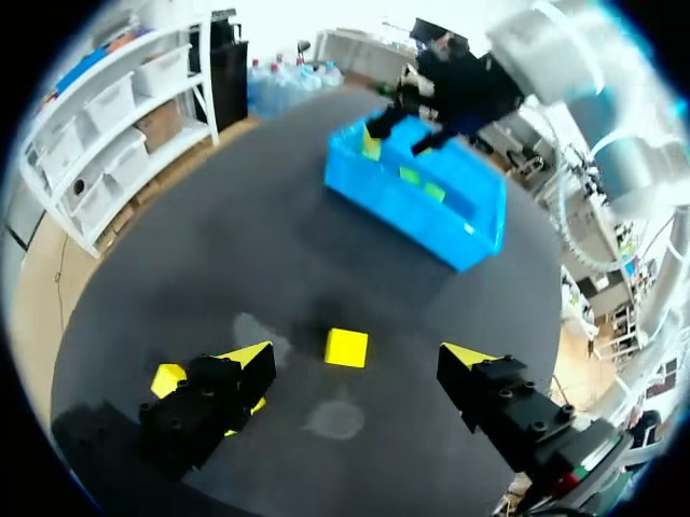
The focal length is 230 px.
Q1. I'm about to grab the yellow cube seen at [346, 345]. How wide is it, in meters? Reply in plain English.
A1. Probably around 0.033 m.

